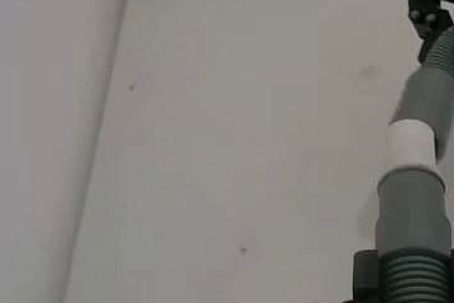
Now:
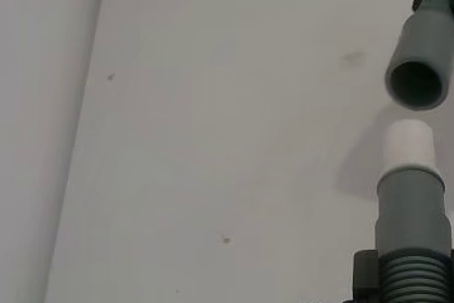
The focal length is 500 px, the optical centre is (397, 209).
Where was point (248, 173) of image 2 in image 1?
[265, 184]
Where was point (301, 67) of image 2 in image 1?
[318, 80]
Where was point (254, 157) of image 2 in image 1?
[271, 169]
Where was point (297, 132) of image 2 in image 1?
[314, 144]
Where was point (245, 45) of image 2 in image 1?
[264, 57]
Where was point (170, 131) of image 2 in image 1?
[188, 141]
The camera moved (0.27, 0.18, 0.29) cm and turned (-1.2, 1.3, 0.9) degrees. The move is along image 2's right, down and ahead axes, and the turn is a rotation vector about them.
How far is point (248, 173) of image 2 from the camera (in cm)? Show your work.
Same point in image 1: (265, 184)
Lens distortion: small
Corrected for the turn = (265, 184) rotated by (1.2, -1.3, -0.9) degrees = (252, 175)
Shift in x = 252 - 248 = 4 px, too small to triangulate
Depth: about 41.6 cm
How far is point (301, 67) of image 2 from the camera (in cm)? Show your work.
Same point in image 1: (318, 80)
Lens distortion: small
Corrected for the turn = (318, 80) rotated by (1.2, -1.3, -0.9) degrees = (304, 70)
Shift in x = 304 - 301 = 3 px, too small to triangulate
Depth: about 47.0 cm
